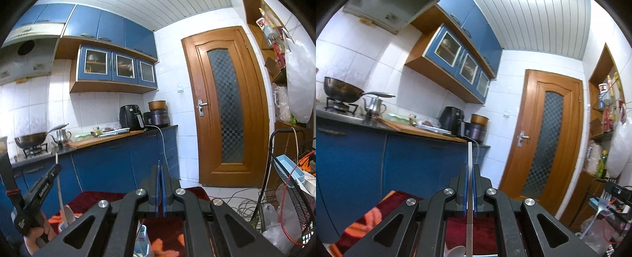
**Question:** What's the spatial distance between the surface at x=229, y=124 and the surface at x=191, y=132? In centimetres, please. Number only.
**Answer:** 48.6

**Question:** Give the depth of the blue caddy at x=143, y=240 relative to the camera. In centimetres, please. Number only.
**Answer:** 18.0

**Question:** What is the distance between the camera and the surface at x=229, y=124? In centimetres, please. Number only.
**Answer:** 110.8

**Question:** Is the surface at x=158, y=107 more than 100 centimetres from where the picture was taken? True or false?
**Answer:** True.

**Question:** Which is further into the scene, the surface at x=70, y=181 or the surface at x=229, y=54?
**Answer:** surface at x=229, y=54

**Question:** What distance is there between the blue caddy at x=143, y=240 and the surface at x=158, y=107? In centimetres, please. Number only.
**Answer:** 137.2

